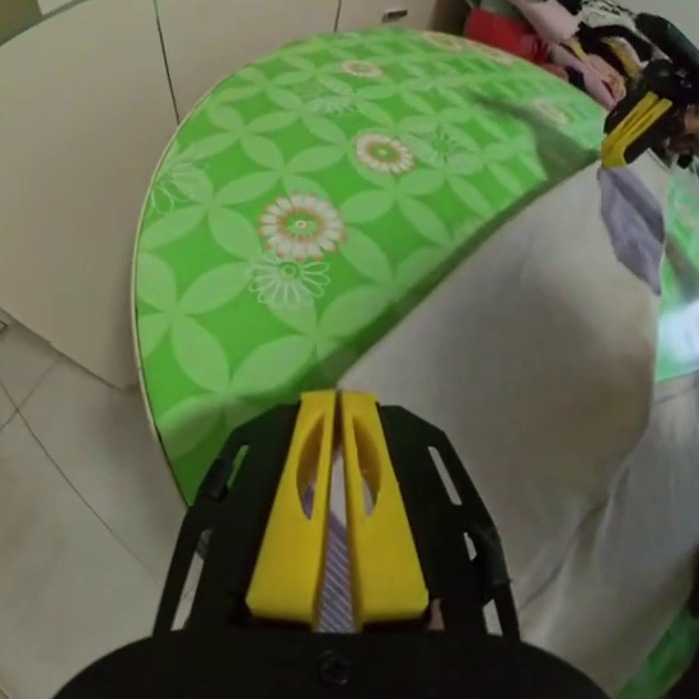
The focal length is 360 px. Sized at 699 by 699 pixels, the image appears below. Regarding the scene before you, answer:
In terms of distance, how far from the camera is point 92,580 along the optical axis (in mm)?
837

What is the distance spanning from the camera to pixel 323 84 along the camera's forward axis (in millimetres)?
503

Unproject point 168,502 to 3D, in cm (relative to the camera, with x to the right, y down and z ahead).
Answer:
(-59.7, 49.4, 100.6)

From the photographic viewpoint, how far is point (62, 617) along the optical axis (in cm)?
74.4

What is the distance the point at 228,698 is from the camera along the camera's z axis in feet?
0.113

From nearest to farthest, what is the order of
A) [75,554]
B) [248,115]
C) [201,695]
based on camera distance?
[201,695] → [248,115] → [75,554]

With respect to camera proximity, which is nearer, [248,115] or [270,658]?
[270,658]

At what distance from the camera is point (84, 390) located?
41.84 inches

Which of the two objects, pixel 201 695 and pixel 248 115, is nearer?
pixel 201 695

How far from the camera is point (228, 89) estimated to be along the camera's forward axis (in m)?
0.469

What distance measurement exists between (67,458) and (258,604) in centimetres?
136.4

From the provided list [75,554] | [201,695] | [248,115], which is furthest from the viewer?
[75,554]

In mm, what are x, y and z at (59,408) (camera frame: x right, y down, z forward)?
(-1051, 185, 1014)

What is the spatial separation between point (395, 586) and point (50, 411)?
4.774ft

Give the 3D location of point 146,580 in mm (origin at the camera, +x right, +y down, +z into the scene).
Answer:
(-667, 747, 892)

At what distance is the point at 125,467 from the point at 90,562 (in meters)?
0.370

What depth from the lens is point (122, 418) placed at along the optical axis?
106.6 cm

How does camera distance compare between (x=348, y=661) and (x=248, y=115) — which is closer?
(x=348, y=661)

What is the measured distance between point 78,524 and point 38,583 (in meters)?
0.306

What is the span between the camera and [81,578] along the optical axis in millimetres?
827

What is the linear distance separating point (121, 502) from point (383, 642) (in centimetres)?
128.1

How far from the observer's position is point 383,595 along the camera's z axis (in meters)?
0.058
